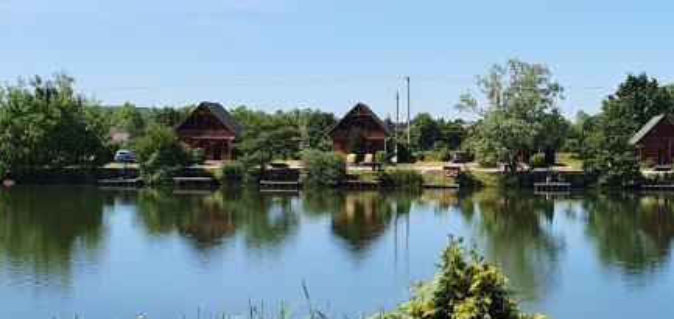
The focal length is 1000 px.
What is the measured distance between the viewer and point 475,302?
1041 cm

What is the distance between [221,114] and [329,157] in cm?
1653

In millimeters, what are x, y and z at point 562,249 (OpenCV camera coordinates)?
(8758, 3539, 38020)

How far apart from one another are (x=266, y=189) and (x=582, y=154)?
71.5 feet

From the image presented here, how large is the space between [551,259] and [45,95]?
154ft

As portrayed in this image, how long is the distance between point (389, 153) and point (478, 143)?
1037 cm

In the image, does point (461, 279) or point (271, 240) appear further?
point (271, 240)

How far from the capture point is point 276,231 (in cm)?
4500

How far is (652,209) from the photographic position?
54.2m

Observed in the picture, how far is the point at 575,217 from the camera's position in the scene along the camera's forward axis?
167 feet

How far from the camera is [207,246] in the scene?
39.6 meters

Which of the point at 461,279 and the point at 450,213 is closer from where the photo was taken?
the point at 461,279

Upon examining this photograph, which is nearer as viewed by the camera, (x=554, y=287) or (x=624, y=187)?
(x=554, y=287)

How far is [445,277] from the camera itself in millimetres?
10598

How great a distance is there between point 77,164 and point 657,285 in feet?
176

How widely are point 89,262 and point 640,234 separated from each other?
2241cm

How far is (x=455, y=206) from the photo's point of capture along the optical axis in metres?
58.3

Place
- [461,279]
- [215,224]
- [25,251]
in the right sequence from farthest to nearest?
[215,224] → [25,251] → [461,279]

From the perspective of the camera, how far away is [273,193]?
2646 inches

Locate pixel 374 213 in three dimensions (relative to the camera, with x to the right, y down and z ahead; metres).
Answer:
(2.05, 2.91, 53.53)

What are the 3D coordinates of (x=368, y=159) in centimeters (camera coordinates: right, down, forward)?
(258, 1, 8044)

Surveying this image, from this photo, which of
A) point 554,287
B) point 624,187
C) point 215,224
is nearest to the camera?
point 554,287

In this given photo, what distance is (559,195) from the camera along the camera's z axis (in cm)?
6428
